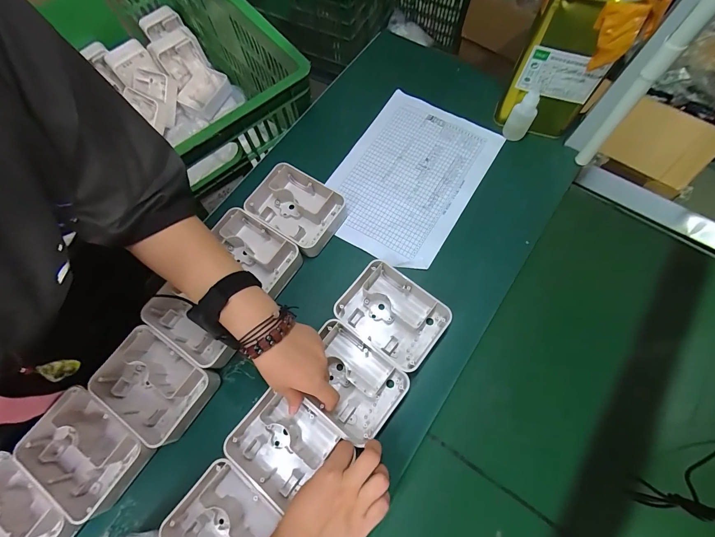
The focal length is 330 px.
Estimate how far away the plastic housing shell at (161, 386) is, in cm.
42.6
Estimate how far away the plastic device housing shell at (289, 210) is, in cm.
50.2
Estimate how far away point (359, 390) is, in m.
0.391
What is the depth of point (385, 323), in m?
0.422
